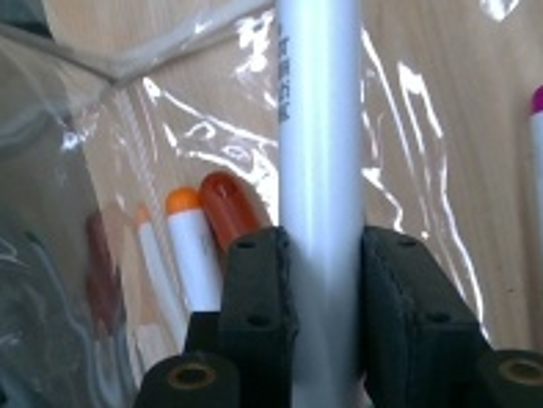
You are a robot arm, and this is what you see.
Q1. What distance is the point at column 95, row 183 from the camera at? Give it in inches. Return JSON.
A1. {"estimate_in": 9.6}

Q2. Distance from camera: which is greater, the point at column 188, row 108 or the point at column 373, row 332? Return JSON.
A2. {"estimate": "point at column 188, row 108"}

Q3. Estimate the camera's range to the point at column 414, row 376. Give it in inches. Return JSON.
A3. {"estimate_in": 3.0}

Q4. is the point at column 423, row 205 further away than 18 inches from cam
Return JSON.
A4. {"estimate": false}

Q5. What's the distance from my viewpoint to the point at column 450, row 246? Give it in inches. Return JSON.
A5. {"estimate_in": 8.2}

